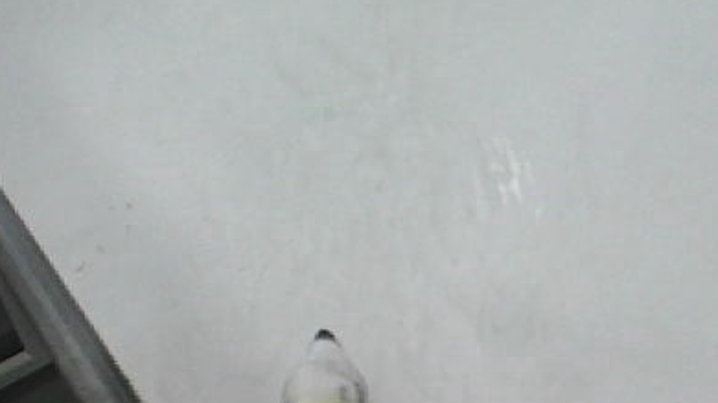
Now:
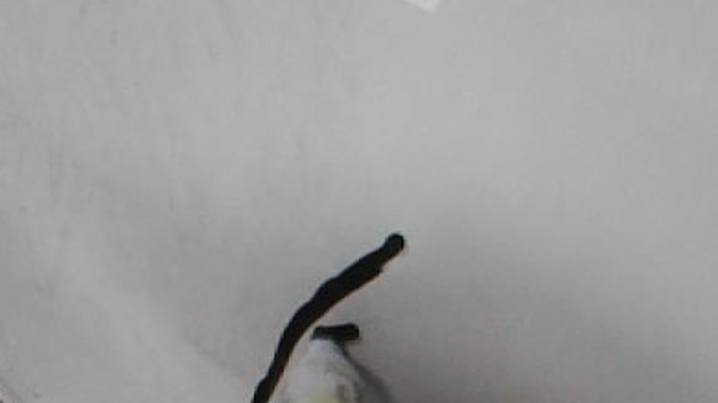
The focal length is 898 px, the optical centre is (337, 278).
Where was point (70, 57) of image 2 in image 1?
[334, 193]
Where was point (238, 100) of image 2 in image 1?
[483, 251]
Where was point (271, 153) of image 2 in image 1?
[504, 299]
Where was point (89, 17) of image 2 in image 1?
[360, 165]
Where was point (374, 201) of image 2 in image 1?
[595, 354]
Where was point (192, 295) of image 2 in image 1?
out of view
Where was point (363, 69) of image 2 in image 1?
[605, 246]
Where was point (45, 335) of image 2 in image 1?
out of view
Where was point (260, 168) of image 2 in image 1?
[491, 309]
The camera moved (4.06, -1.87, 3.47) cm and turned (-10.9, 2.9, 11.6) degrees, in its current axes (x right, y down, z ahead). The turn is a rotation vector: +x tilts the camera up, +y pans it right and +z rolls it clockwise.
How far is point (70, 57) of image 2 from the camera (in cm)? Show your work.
Same point in image 1: (334, 193)
Lens distortion: small
Corrected for the turn = (334, 193) rotated by (10.9, -2.9, -11.6) degrees = (252, 23)
Disparity in x = 252 - 70 = 182 px
Pixels from centre = 252 - 337 = -85 px
Depth = (focal length * move right - pixels from centre * move ahead) / disparity = (898 * 4.06 - (-85) * 3.47) / 182 = (3645.88 - (-294.95)) / 182 = 3940.83 / 182 = 21.7 cm
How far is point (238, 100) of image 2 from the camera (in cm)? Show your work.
Same point in image 1: (483, 251)
Lens distortion: small
Corrected for the turn = (483, 251) rotated by (10.9, -2.9, -11.6) degrees = (414, 54)
Disparity in x = 414 - 238 = 176 px
Pixels from centre = 414 - 337 = 77 px
Depth = (focal length * move right - pixels from centre * move ahead) / disparity = (898 * 4.06 - 77 * 3.47) / 176 = (3645.88 - 267.19) / 176 = 3378.69 / 176 = 19.2 cm
